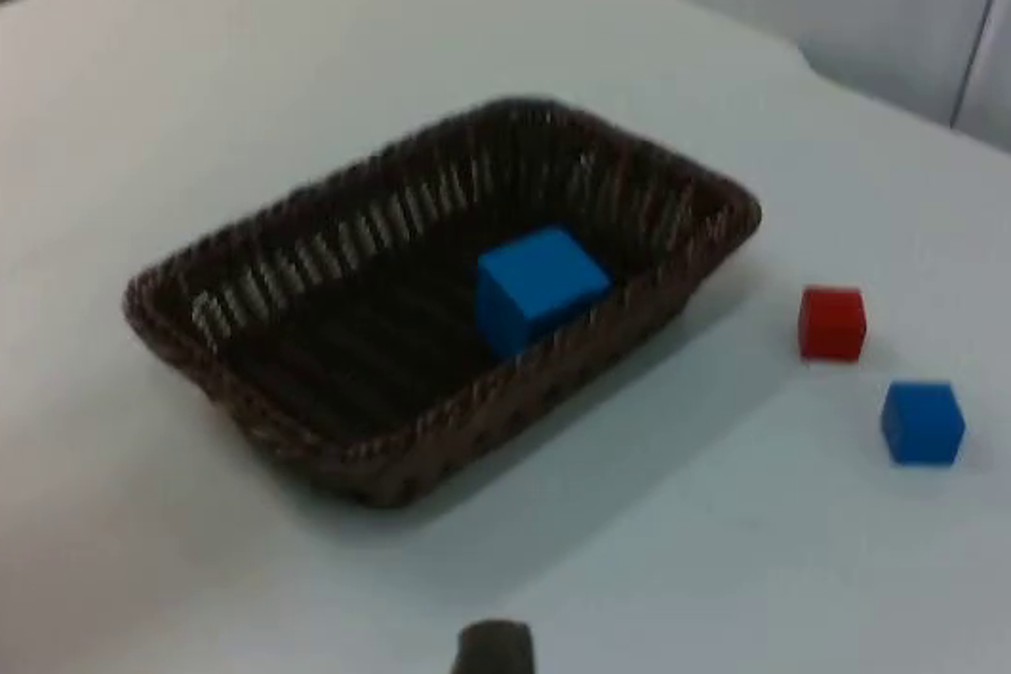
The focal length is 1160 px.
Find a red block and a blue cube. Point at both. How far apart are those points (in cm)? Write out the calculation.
Red block: at (832, 326), depth ≈ 59.6 cm
Blue cube: at (541, 278), depth ≈ 56.3 cm
Gap in the image plane ≈ 15.2 cm
Depth gap = 59.6 - 56.3 = 3.3 cm
Distance = √(gap in the image plane² + depth gap²) = √(15.2² + 3.3²) = 15.6 cm
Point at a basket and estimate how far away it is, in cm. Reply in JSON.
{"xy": [320, 317], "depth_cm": 62.9}
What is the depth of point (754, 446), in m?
0.568
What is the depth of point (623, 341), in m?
0.575
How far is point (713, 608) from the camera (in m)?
0.497
